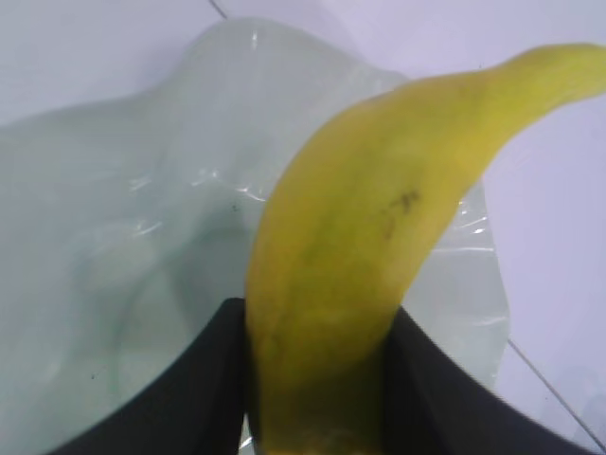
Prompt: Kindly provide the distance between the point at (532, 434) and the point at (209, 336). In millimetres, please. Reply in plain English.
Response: Taking depth into account, the point at (532, 434) and the point at (209, 336) are 61 mm apart.

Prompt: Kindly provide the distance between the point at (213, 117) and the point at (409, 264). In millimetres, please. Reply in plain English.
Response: Taking depth into account, the point at (213, 117) and the point at (409, 264) are 101 mm apart.

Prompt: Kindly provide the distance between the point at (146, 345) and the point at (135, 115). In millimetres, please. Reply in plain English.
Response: Taking depth into account, the point at (146, 345) and the point at (135, 115) are 78 mm apart.

